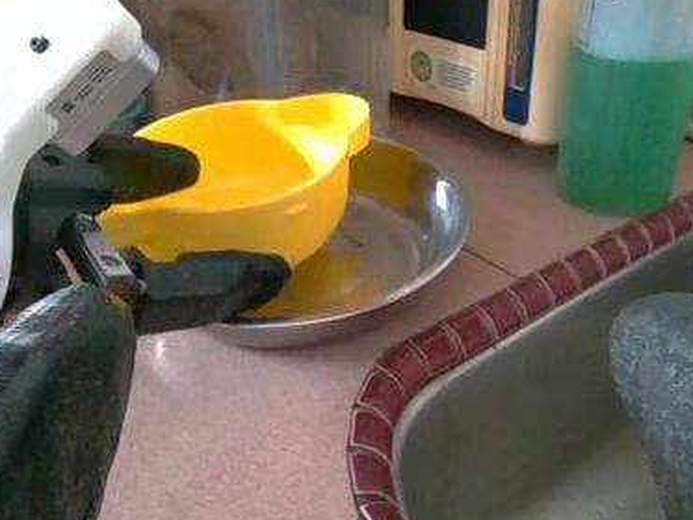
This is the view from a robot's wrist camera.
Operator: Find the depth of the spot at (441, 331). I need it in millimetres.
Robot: 318 millimetres
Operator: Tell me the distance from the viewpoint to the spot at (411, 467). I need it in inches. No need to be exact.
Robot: 11 inches
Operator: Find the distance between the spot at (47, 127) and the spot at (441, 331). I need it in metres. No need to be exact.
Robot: 0.18 metres
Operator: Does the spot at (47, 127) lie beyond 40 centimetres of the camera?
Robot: no
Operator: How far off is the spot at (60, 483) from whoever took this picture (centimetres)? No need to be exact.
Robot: 7 centimetres
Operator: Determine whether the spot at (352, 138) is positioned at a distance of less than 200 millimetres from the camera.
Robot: no
